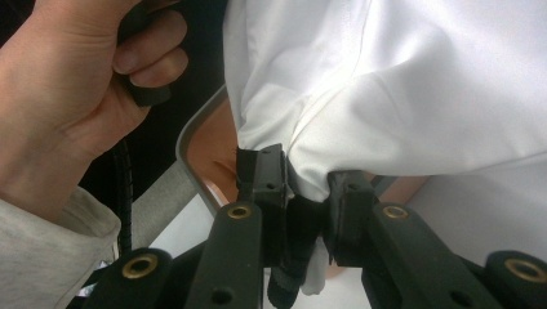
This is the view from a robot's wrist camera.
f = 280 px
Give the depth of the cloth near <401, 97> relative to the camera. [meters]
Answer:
I'd say 0.093 meters.
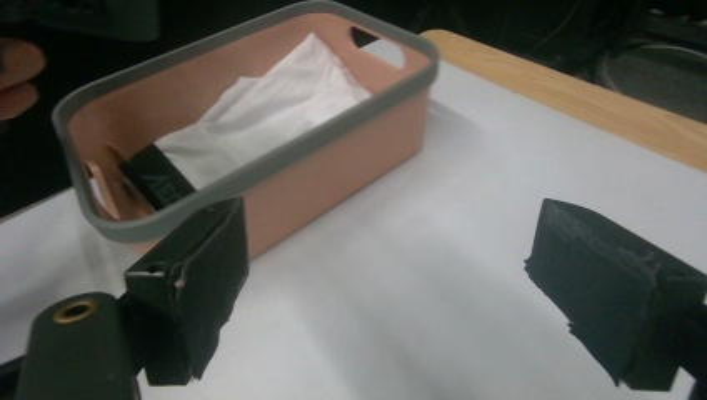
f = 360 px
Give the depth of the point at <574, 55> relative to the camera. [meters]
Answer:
I'd say 1.387 meters.
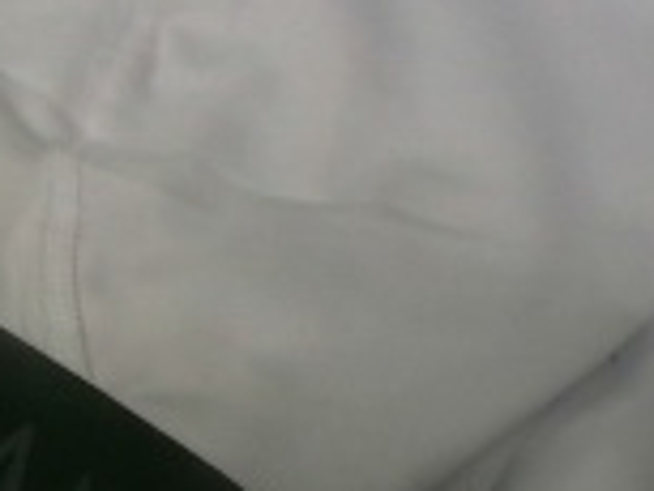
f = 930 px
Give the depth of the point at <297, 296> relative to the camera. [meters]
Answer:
I'd say 0.146 meters.
